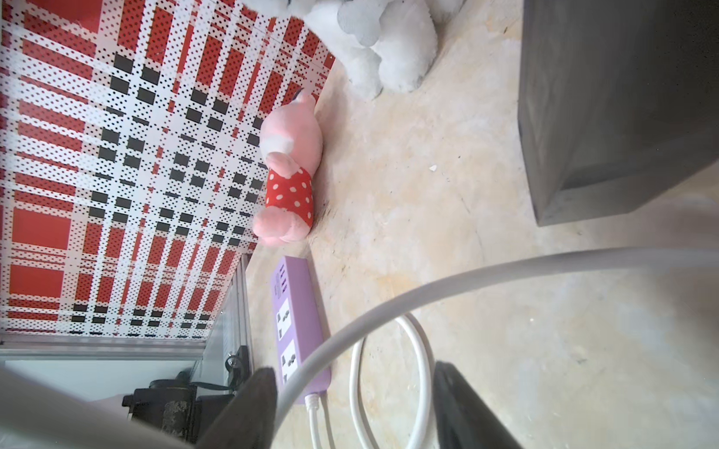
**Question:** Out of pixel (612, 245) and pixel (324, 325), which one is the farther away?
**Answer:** pixel (324, 325)

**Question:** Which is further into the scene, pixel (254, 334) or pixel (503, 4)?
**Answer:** pixel (254, 334)

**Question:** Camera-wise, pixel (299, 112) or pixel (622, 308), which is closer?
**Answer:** pixel (622, 308)

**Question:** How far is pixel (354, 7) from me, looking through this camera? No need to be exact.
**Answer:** 0.22 meters

